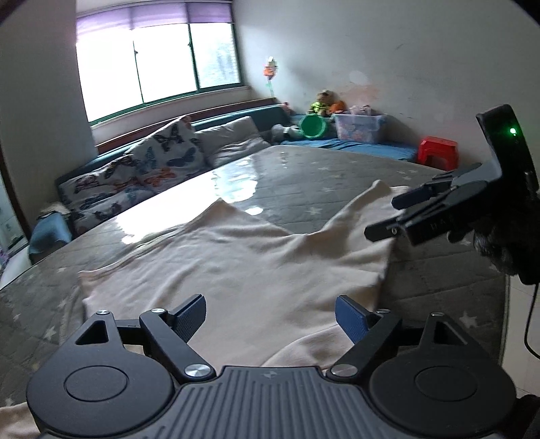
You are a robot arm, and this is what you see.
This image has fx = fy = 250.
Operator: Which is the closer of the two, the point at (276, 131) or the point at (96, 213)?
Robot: point at (96, 213)
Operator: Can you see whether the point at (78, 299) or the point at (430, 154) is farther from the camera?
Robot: point at (430, 154)
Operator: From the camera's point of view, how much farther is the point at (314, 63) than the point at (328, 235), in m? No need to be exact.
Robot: 1.8
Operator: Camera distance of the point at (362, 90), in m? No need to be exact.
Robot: 1.9
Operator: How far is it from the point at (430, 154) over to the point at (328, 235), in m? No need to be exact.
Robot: 1.7
